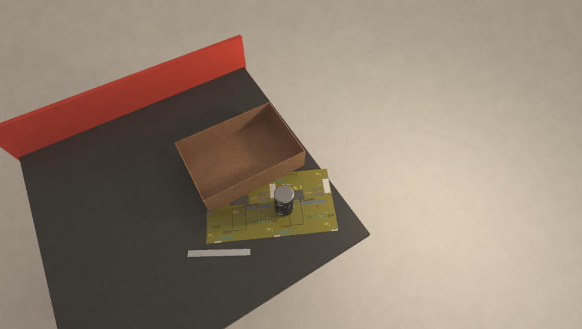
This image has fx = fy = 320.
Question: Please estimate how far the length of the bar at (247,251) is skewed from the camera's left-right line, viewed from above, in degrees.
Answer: around 2°

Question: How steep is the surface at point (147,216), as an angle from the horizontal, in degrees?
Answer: around 0°

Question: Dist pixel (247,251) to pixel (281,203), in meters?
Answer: around 0.204 meters

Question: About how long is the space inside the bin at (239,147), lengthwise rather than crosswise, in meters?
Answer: around 0.387 meters

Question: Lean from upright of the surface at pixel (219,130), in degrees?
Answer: around 0°

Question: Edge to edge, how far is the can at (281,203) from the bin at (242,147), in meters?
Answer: around 0.083 meters

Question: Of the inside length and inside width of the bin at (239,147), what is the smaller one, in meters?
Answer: around 0.263 meters

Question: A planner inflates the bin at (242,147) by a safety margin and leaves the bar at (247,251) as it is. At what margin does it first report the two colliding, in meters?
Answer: around 0.132 meters

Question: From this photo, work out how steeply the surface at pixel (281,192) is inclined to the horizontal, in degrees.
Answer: around 0°

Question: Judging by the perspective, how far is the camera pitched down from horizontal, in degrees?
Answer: around 59°

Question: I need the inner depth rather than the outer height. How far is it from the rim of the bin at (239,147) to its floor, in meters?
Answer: around 0.094 meters

